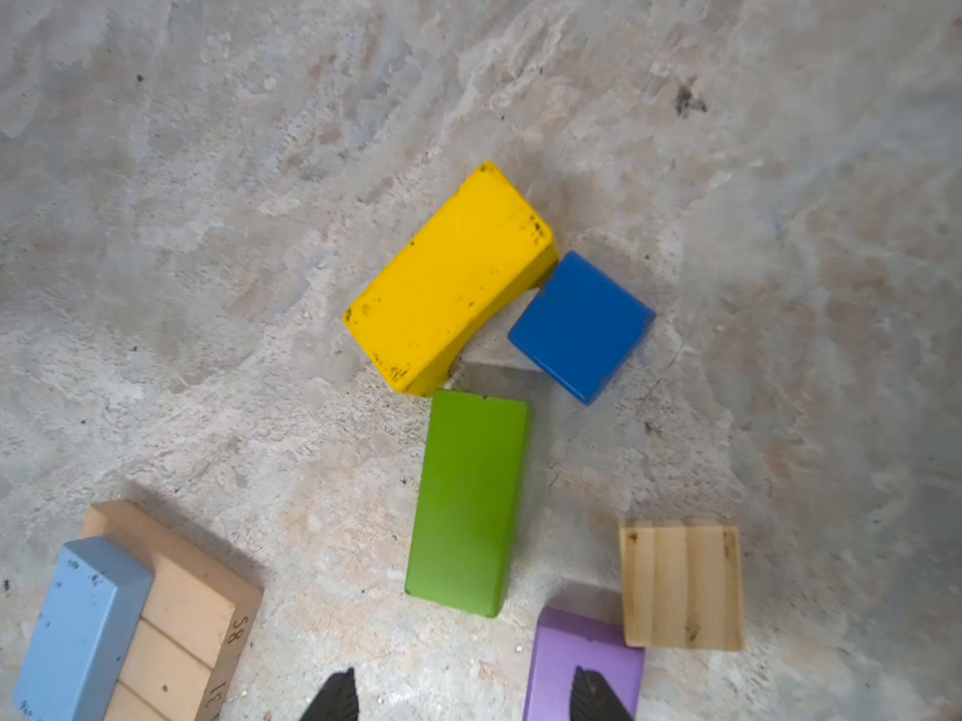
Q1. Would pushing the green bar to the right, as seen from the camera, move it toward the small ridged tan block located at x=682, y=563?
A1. yes

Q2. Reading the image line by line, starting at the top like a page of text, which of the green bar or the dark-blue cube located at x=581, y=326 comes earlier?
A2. the dark-blue cube

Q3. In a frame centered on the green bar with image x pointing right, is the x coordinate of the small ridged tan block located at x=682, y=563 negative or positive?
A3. positive

